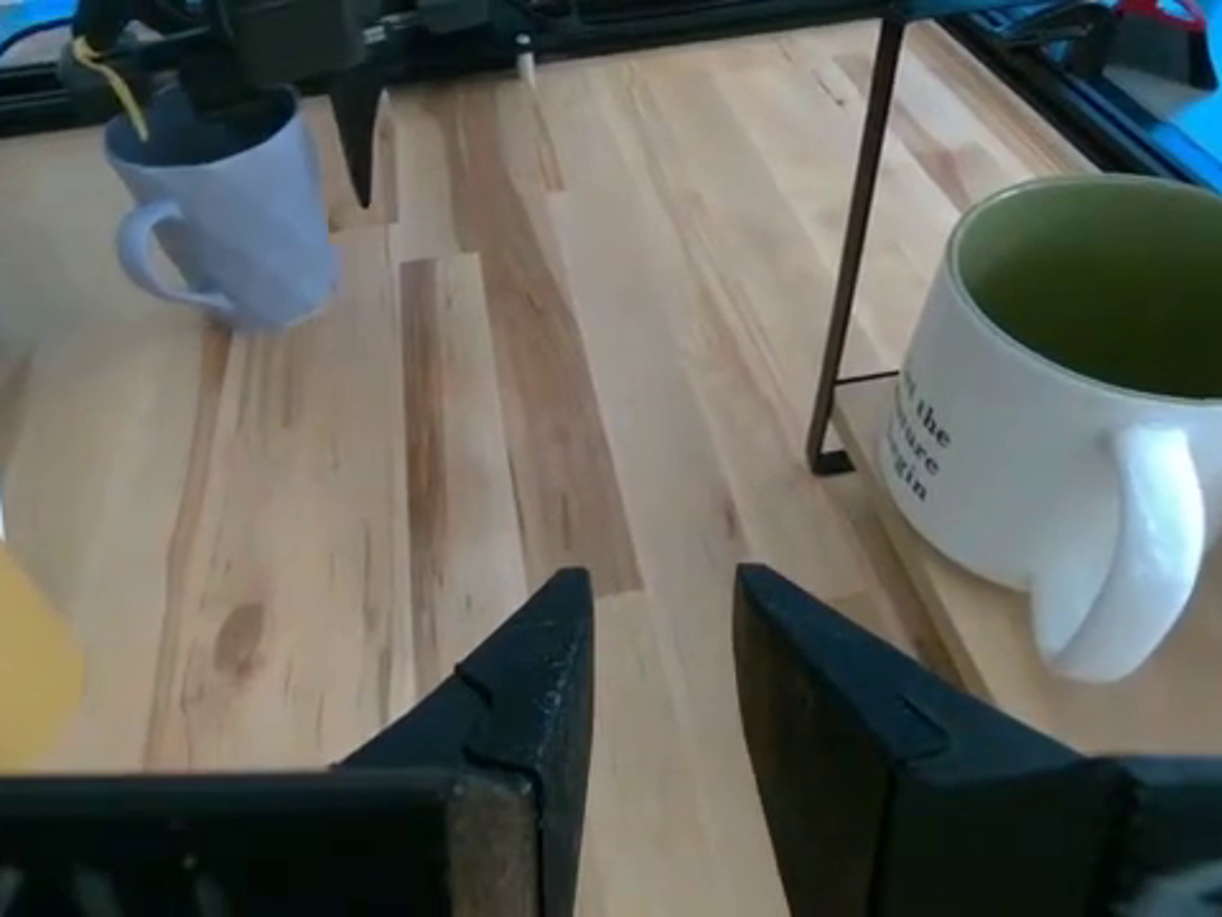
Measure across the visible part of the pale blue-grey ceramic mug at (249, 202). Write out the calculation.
Physical span ~ 9.2 cm
Edges: (123, 220), (323, 193)
Apparent span = sqrt((323 - 123)**2 + (220 - 193)**2) = 202 px
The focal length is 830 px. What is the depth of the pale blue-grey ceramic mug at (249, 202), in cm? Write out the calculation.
Distance = focal length * physical span / apparent span = 830 * 9.2 / 202 = 37.8 cm
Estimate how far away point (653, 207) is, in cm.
47.6
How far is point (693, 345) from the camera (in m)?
0.399
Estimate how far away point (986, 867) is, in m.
0.049
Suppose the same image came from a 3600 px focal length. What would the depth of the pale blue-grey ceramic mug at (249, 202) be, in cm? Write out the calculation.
Distance = focal length * physical span / apparent span = 3600 * 9.2 / 202 = 164.0 cm
